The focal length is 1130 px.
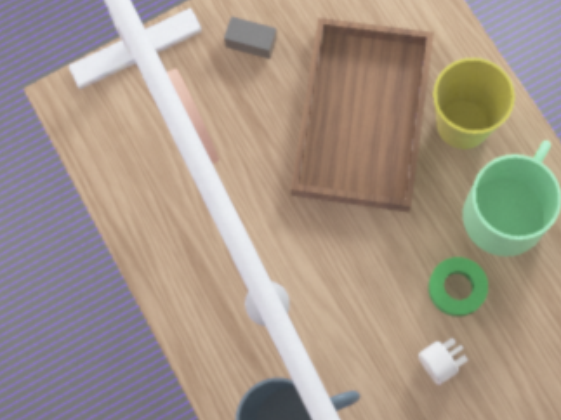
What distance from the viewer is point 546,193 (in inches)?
48.36

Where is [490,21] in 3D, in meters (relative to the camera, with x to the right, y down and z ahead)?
(0.394, -0.354, 2.114)

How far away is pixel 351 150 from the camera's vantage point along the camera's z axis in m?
1.29

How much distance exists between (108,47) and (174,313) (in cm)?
32.6

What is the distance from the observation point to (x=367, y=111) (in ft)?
4.26

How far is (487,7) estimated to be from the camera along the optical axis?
2121 millimetres

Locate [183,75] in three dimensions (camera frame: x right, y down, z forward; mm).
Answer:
(-115, -159, 1320)

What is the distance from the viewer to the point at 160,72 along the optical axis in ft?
3.55

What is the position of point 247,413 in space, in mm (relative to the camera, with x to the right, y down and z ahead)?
(-31, 193, 1073)

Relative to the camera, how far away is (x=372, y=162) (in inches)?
50.49

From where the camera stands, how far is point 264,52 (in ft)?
4.28

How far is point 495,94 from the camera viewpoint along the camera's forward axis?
1243 mm

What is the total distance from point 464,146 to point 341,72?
168mm

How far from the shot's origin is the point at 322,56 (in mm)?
1316
